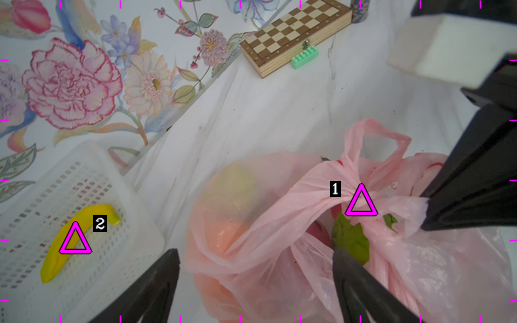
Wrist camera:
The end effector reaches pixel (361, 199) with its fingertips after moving 8 cm right, 0 cm up and 5 cm forward.
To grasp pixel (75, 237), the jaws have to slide left.
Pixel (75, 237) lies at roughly 35 cm from the camera.
